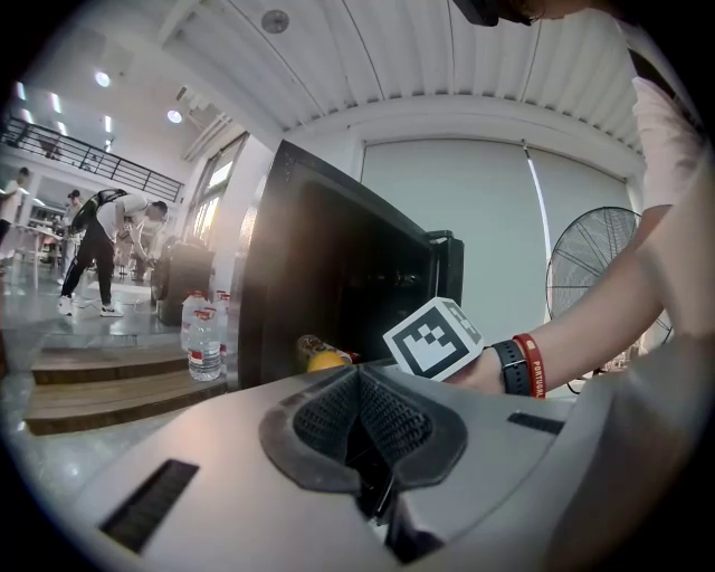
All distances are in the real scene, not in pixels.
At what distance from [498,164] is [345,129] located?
70.74 inches

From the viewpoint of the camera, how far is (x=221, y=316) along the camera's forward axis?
1217 mm

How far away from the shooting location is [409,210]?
5.035 ft

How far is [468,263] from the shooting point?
1.309 m

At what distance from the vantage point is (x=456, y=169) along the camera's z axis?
1.398 meters

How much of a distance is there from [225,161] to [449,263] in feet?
22.135

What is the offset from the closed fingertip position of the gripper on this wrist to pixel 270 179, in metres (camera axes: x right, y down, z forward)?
(-0.093, -0.156, 0.032)

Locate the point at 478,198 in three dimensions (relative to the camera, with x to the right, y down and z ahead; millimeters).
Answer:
(1146, -800, 1304)

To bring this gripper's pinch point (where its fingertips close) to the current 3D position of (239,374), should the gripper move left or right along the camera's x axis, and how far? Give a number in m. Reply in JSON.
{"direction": "left", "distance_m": 0.121}

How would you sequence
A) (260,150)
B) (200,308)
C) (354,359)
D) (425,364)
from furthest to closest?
(260,150) → (200,308) → (354,359) → (425,364)

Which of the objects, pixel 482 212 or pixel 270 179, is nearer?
pixel 270 179

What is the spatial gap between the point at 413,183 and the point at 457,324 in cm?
182.9

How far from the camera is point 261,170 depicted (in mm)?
2128

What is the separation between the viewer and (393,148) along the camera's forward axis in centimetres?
166.7

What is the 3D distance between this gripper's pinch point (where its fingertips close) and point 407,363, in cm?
5.0

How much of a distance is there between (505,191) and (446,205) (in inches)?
24.91

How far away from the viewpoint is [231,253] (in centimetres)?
211.9

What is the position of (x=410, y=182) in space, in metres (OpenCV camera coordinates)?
(0.548, -1.035, 1.558)

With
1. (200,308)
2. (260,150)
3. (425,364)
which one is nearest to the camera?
(425,364)

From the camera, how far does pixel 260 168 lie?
2159 millimetres

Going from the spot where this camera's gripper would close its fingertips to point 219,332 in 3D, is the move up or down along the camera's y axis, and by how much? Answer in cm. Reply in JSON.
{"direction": "down", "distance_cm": 35.2}

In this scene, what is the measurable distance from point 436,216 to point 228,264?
2.730 meters

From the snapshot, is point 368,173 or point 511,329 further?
point 368,173

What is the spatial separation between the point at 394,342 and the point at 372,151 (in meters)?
2.317

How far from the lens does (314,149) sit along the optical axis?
5.842ft

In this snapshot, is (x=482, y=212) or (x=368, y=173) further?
(x=368, y=173)

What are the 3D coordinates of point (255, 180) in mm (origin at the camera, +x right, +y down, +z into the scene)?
(-1574, -1584, 2152)
